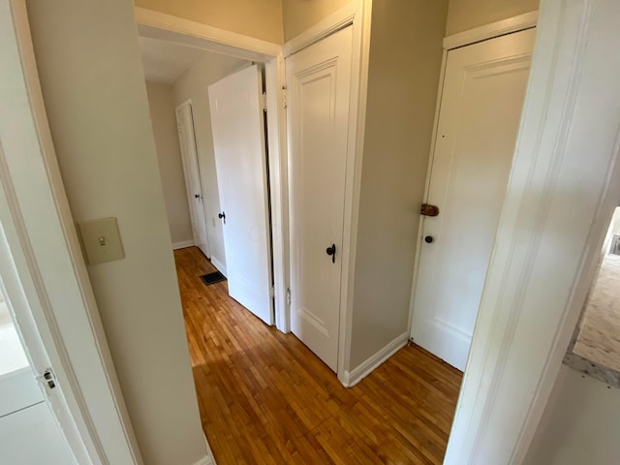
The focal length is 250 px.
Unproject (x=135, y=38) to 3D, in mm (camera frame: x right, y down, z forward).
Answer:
(-474, -526, 691)

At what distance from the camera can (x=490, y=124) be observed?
138 centimetres

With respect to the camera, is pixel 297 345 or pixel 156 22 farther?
pixel 297 345

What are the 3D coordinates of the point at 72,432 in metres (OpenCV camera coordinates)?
(-0.70, 0.59, 0.76)

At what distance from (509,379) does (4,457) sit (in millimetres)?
1340

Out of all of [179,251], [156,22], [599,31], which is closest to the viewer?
[599,31]

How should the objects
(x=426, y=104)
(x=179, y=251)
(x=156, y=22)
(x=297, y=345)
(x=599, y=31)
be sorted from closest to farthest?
(x=599, y=31) → (x=156, y=22) → (x=426, y=104) → (x=297, y=345) → (x=179, y=251)

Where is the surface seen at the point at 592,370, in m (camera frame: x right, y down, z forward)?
(0.60, 0.29, 0.54)

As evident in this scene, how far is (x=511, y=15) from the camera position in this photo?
1206 millimetres

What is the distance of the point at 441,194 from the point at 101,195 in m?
1.72

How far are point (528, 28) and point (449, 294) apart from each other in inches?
58.1

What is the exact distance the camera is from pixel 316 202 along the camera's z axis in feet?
5.30

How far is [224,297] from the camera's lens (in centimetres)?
271

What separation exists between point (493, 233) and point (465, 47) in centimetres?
104

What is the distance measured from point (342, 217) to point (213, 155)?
1.95 metres

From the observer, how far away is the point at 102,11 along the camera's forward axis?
0.64 metres

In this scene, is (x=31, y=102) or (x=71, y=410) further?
(x=71, y=410)

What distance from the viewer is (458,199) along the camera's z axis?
157 cm

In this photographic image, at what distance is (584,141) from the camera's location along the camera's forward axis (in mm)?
409

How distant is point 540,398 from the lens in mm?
551

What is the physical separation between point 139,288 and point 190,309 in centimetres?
186

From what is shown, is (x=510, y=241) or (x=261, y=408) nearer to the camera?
(x=510, y=241)

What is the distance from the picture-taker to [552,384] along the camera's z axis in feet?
1.85
